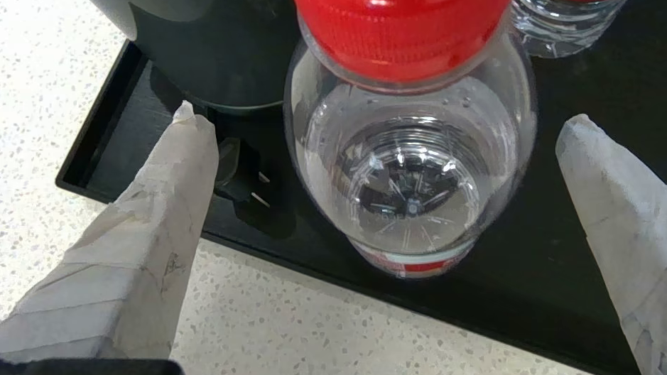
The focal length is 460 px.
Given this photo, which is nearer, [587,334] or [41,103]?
[587,334]

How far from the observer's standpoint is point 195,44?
0.663 feet

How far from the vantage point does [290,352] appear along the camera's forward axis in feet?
0.817

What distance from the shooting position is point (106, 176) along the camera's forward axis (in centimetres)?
29.2

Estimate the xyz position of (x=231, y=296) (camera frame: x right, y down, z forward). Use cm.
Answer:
(-5.7, 6.1, 26.3)

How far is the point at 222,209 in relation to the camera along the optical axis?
27.1cm

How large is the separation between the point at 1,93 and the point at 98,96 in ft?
0.254

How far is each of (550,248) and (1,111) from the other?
1.154 feet

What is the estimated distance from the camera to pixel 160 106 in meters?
0.296

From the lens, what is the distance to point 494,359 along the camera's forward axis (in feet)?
0.757

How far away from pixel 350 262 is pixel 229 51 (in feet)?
0.412

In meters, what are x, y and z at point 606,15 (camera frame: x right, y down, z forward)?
(0.136, -0.085, 0.215)

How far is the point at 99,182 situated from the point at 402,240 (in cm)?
23.6

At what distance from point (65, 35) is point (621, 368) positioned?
383 millimetres

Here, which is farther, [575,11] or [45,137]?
[45,137]

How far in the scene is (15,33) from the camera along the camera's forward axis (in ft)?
1.033

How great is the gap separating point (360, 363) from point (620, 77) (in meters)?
0.211

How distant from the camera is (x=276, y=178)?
0.265m

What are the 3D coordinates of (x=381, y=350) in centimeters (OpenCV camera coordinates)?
(2.6, 8.5, 24.1)

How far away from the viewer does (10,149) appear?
0.305 meters
